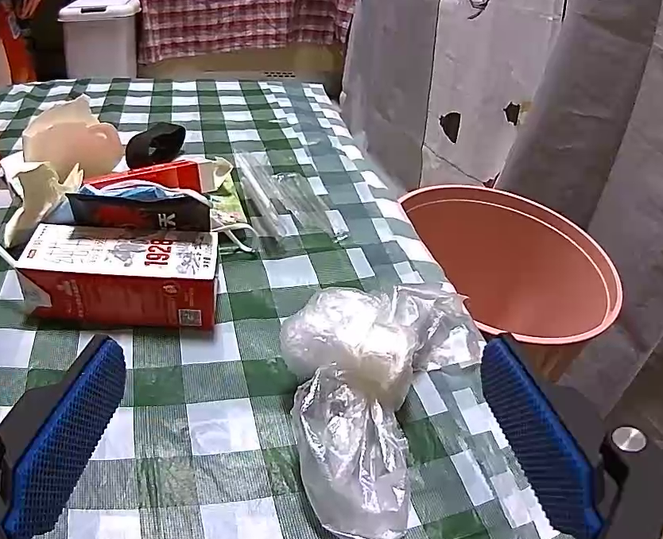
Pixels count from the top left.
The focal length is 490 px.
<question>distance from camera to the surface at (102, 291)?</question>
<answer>25.4 cm</answer>
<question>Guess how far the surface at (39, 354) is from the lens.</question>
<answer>23.9 cm</answer>
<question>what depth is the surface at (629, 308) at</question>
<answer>49.8 cm</answer>
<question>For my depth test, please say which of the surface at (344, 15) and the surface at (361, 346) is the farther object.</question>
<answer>the surface at (344, 15)</answer>
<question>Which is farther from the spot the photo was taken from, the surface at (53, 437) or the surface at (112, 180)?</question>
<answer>the surface at (112, 180)</answer>
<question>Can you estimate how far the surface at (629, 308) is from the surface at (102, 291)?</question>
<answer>53.6 cm</answer>
